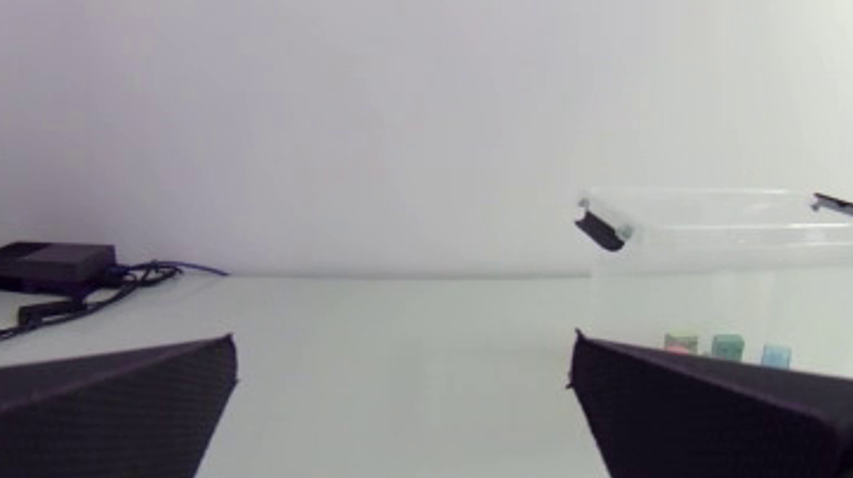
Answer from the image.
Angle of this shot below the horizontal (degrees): 14
